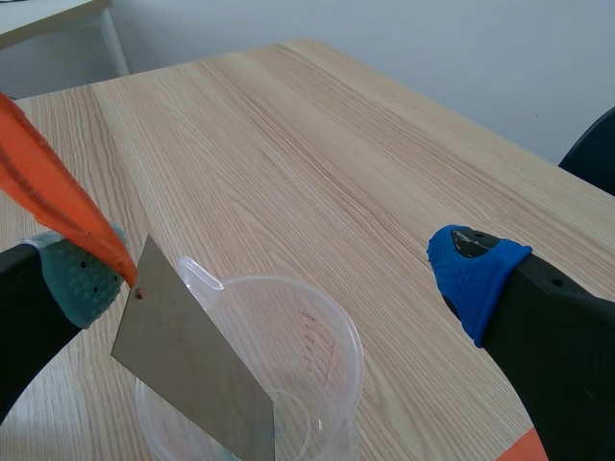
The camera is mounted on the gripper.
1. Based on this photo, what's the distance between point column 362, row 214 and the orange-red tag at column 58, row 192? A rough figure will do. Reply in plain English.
Close to 12 inches.
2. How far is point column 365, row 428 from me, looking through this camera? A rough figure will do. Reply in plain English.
Around 9 inches.
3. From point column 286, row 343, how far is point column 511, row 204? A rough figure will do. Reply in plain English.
Estimated: 10 inches.
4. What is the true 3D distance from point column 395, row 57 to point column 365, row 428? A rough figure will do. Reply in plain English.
The distance is about 29 inches.
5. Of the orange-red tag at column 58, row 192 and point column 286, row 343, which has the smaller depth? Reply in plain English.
The orange-red tag at column 58, row 192 sits closer.
